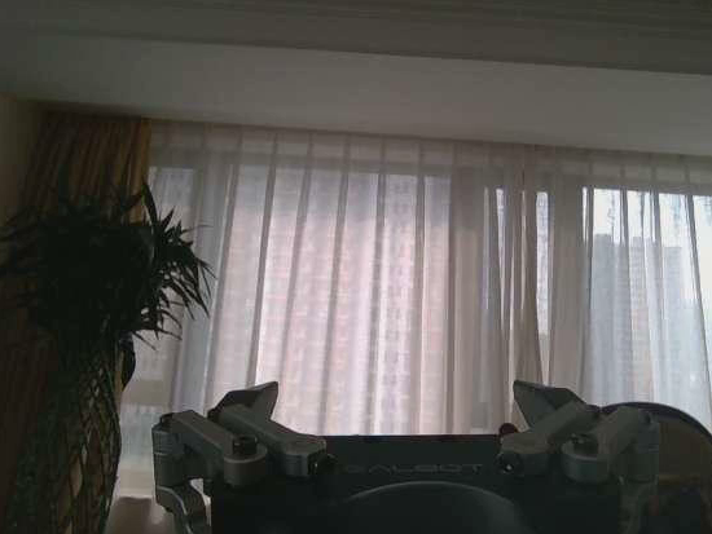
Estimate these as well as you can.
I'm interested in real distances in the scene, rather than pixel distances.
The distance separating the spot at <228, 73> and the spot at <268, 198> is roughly 0.7 m.
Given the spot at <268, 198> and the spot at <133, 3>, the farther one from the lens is the spot at <268, 198>.
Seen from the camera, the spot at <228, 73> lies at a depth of 2.0 m.
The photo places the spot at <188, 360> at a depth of 2.5 m.
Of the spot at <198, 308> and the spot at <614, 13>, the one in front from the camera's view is the spot at <614, 13>.
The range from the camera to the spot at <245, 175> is 2.7 m.
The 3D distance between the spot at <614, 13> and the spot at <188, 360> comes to 2.3 m.
